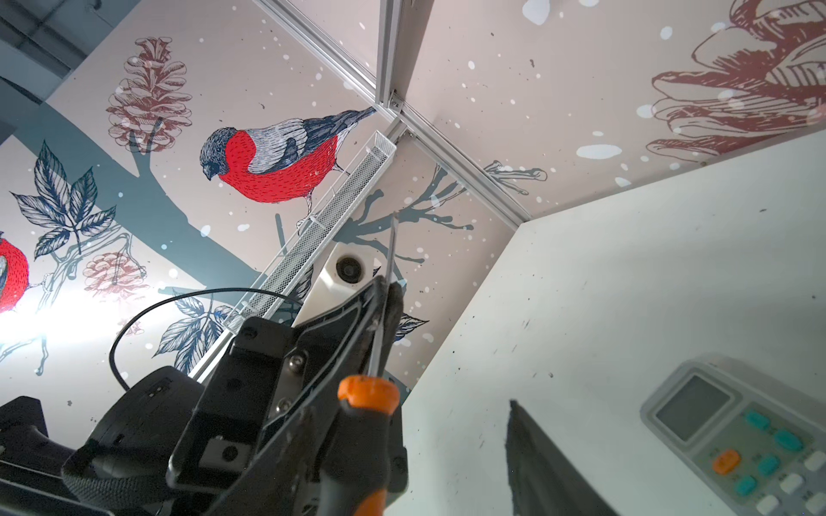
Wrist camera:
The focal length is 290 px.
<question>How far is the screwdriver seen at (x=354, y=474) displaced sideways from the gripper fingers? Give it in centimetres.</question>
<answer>left by 1.4 cm</answer>
